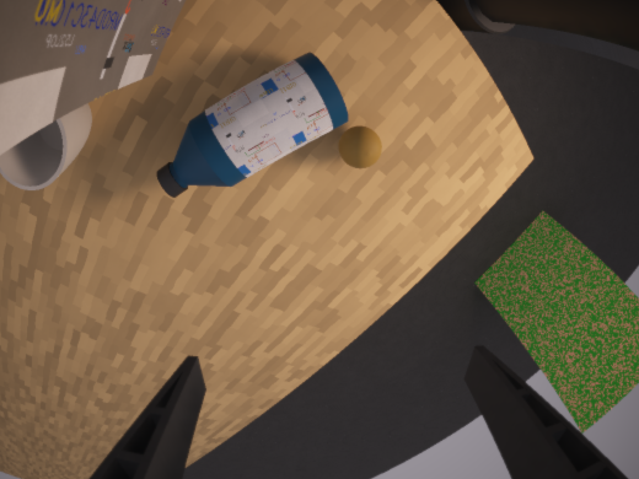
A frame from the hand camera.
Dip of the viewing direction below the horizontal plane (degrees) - 53°
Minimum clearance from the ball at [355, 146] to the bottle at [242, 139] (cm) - 1.8 cm
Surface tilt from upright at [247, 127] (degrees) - 72°
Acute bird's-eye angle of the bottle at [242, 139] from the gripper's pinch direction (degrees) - 26°
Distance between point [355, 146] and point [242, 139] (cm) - 10.9 cm
